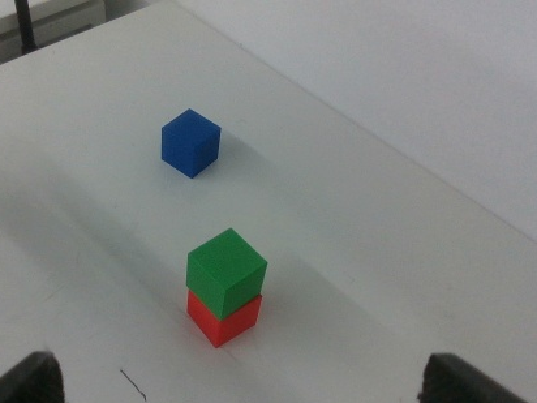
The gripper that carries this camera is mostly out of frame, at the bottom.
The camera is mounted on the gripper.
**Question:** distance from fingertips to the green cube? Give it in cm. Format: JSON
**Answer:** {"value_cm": 38.3}

